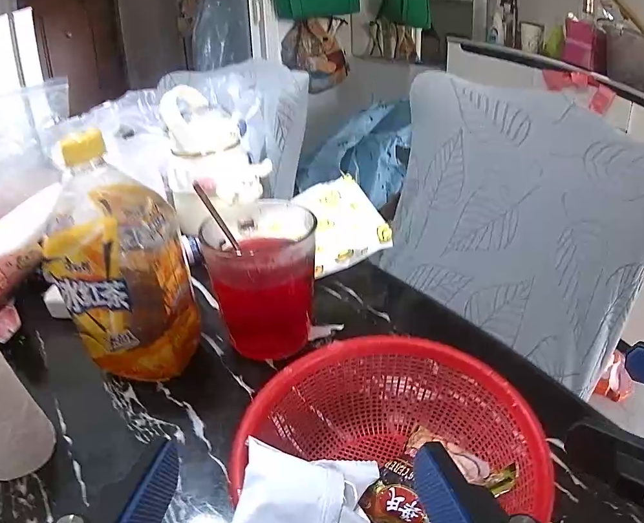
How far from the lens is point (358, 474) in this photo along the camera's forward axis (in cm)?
18.3

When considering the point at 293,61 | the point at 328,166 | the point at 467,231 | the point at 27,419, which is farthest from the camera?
the point at 293,61

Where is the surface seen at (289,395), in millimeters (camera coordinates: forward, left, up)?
(229, 19, -81)

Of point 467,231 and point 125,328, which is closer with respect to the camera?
point 125,328

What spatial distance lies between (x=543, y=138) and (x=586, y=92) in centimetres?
95.0

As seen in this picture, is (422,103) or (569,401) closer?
(569,401)

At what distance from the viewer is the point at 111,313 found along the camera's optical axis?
0.813ft

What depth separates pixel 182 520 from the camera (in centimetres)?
19.7

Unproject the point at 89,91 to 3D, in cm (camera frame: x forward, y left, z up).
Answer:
(295.3, 203.2, 167.2)

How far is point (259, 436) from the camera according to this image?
20.2 centimetres

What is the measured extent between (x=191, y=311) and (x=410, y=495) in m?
0.214

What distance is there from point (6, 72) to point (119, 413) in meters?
0.834

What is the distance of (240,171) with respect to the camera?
0.442m

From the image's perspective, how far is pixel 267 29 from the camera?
1.649 metres

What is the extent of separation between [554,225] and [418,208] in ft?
0.713

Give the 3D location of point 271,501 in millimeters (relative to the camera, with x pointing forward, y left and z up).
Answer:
(151, 21, -105)

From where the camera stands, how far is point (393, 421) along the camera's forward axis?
0.862ft

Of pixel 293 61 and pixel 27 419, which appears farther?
pixel 293 61

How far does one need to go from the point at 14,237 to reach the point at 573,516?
0.490m

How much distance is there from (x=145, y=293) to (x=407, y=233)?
1.538 ft

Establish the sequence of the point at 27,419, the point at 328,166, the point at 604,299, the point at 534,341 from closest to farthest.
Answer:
the point at 27,419 < the point at 604,299 < the point at 534,341 < the point at 328,166

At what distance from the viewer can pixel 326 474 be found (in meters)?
0.162

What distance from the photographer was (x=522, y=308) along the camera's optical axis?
0.510m
